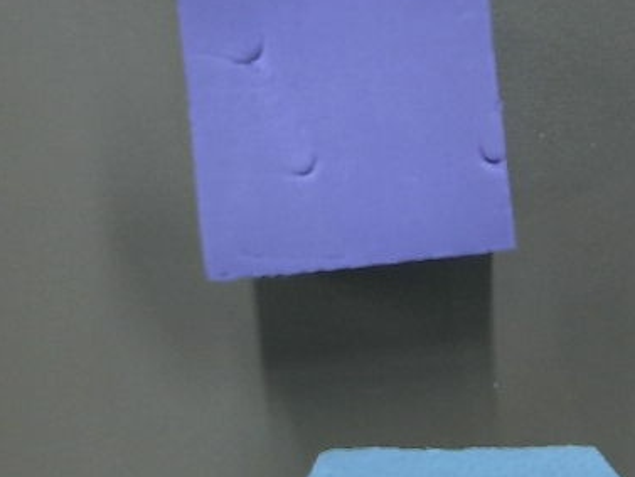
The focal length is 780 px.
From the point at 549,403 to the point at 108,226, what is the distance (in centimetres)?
11.6

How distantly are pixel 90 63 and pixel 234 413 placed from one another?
93 mm

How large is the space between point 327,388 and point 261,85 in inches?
3.33

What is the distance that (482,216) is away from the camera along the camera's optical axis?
130 mm

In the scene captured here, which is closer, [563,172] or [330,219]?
[330,219]

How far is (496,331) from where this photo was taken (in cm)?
18.6

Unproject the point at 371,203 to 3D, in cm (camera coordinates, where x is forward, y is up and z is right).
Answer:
(13.3, 0.6, 0.9)

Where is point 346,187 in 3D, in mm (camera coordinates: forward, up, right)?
(134, 9, 5)

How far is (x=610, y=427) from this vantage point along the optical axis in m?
0.185

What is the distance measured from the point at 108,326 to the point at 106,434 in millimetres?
27

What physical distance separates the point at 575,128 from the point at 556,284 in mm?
38

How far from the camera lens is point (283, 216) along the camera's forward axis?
0.137 meters

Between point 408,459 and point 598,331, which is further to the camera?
point 598,331

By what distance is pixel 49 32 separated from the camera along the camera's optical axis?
0.643 feet

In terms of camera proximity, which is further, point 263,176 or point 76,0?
point 76,0

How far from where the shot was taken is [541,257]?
0.604 ft

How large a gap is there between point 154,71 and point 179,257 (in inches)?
1.79

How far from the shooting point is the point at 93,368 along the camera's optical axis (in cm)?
20.0

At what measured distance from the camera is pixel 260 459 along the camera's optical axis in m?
0.196

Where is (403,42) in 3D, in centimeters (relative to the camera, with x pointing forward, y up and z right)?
(13.1, 3.3, 1.5)

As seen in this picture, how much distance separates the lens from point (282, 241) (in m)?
0.137
